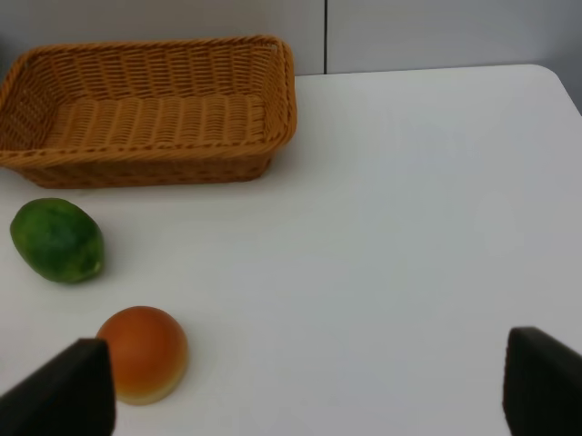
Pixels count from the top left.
the tan basket at pixel 150,113 distance to camera: 639 mm
camera-to-green fruit distance: 439 mm
pixel 341,300 z-depth: 458 mm
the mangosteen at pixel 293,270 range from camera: No mangosteen in view
